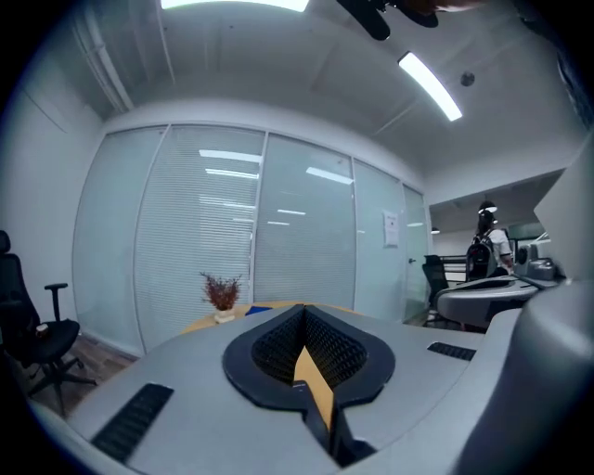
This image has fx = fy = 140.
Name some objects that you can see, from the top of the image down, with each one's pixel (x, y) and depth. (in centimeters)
- white paper sign: [391, 226]; 170.3 cm
- potted red plant: [222, 293]; 59.3 cm

